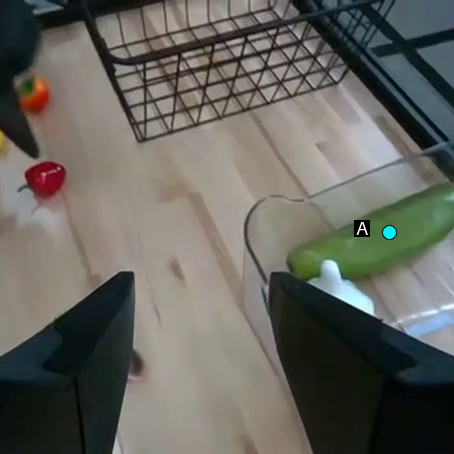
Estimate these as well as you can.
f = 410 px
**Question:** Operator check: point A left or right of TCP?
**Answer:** It's right for point A.

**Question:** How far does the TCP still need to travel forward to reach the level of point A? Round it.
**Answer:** Approx. 19 centimetres.

